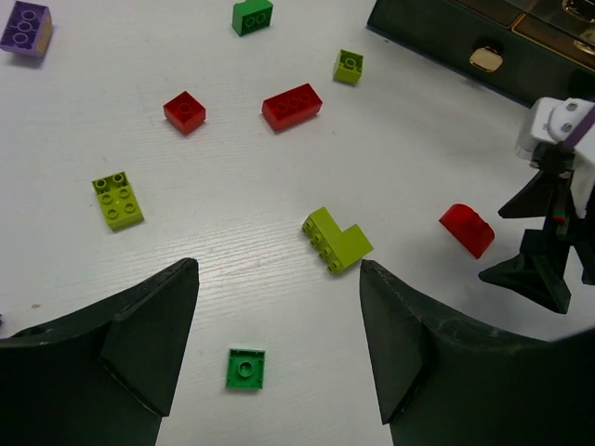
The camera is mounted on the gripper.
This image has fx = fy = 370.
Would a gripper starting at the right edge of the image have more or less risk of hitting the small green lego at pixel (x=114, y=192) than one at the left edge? Less.
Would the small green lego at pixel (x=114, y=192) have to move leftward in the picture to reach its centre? No.
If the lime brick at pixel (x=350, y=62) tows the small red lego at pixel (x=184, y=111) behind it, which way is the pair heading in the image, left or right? Right.
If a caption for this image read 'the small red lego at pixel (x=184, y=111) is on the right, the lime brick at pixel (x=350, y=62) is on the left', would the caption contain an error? Yes.
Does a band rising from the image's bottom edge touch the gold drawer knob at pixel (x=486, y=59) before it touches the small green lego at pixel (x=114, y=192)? No.
